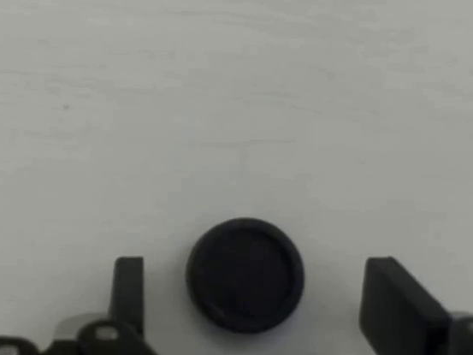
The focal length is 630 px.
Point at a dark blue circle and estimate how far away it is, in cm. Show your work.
Position in the image: (246, 276)
Endpoints: (186, 275), (304, 275)
Apparent size = 304 - 186 = 118 px
True size ~ 3.2 cm
Depth = focal length * true size / apparent size = 630 * 3.2 / 118 = 17.1 cm
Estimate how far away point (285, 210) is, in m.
0.179
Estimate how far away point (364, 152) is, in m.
0.184
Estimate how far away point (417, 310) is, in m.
0.133
